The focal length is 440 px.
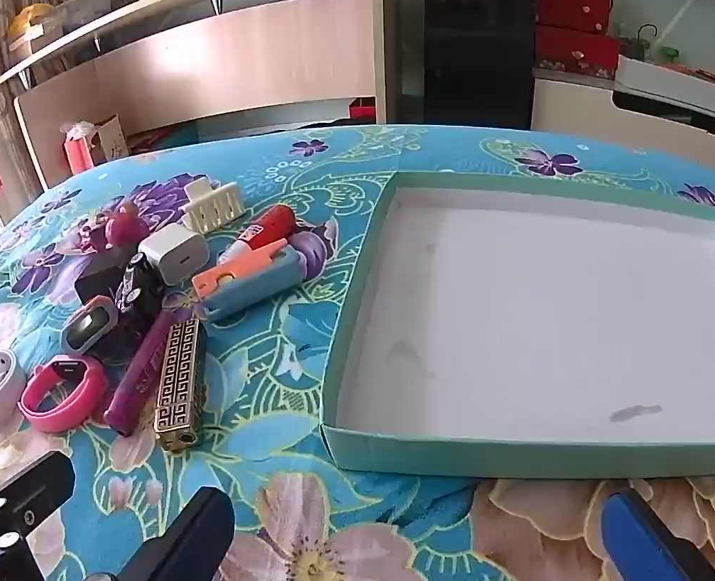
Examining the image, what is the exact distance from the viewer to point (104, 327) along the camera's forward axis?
22.2 centimetres

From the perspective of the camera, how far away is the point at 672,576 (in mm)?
52

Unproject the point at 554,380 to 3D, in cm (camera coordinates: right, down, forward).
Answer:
(9.5, 4.2, 19.1)

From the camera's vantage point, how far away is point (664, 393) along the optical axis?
0.175 m

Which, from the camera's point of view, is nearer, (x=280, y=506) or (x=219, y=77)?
(x=280, y=506)

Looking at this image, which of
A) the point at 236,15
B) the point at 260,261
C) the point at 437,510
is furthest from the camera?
the point at 236,15

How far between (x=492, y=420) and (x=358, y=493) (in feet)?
0.222

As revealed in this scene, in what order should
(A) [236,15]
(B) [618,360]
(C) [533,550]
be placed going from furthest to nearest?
1. (A) [236,15]
2. (B) [618,360]
3. (C) [533,550]

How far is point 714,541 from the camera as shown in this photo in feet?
0.363

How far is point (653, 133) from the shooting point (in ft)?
3.686

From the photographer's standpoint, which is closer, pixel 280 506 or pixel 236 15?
pixel 280 506

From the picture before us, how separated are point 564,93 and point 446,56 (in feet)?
1.217

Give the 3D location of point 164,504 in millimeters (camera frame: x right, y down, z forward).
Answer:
(-89, 89, 163)

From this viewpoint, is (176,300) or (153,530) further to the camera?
(176,300)

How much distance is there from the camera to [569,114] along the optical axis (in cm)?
117.1

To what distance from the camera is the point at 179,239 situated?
0.984 ft

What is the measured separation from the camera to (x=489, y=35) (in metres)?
1.088

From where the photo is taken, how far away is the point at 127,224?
0.334 m

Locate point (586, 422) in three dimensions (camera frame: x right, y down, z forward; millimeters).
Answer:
(103, 57, 170)

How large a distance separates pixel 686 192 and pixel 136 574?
0.490 meters

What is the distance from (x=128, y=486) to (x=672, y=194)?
0.482m

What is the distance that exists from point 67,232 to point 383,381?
0.410 metres

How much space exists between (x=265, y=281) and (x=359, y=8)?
134.5cm
